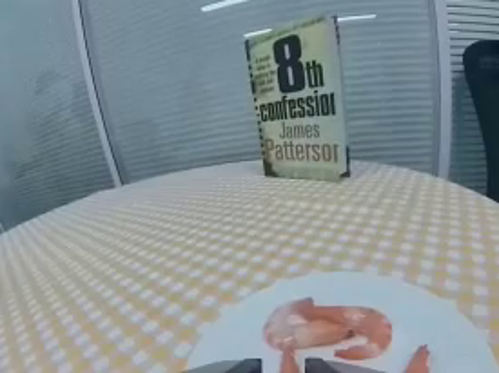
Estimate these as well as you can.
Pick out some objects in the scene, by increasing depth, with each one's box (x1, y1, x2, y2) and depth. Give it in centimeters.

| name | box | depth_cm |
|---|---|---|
| pink shrimp | [301, 301, 392, 360] | 14.4 |
| pink shrimp | [263, 299, 352, 351] | 15.4 |
| book | [245, 16, 350, 181] | 39.1 |

